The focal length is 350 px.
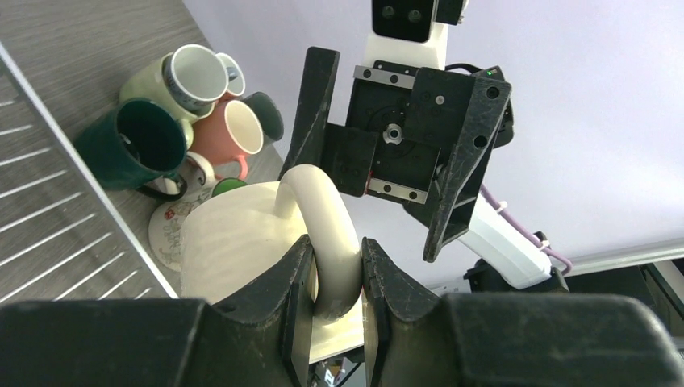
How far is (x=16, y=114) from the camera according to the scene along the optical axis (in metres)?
0.346

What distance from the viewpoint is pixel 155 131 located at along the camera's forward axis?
42.8 centimetres

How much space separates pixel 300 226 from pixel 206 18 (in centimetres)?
65.7

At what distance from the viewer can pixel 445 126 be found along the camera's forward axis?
239 millimetres

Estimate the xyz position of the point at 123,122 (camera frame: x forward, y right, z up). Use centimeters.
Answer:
(41.2, -26.0, 8.7)

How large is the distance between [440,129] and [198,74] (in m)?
0.334

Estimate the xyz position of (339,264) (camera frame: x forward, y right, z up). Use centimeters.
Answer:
(12.3, -0.1, -2.4)

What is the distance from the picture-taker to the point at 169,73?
398mm

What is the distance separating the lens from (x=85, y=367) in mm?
30

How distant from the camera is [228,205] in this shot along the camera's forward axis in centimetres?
17.0

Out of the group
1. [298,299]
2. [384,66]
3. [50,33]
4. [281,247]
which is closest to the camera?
[298,299]

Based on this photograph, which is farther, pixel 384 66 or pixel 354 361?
pixel 354 361

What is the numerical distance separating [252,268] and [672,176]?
0.896m

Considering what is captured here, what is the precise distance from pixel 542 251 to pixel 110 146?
0.520 metres

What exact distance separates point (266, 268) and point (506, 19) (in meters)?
0.629

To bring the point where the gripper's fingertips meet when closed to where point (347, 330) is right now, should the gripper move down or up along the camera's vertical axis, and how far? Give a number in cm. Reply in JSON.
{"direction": "down", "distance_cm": 3.8}

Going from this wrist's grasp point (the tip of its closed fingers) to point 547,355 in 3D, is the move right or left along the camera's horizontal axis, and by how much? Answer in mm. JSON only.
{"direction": "right", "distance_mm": 21}

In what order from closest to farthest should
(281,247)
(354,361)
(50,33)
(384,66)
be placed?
1. (281,247)
2. (384,66)
3. (50,33)
4. (354,361)

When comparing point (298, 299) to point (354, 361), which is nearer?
point (298, 299)

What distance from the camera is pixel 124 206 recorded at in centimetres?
42.2

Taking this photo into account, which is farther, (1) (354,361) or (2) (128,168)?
(1) (354,361)

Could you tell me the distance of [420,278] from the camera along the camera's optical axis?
1.004 meters

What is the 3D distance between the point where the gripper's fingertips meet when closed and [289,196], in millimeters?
28

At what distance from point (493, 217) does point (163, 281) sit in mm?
366

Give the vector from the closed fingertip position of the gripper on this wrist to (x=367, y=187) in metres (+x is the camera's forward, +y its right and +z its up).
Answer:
(0.116, 0.022, 0.024)

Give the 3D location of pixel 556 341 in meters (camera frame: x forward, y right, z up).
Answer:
(0.032, 0.020, -0.013)

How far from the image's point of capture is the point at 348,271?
0.404 ft
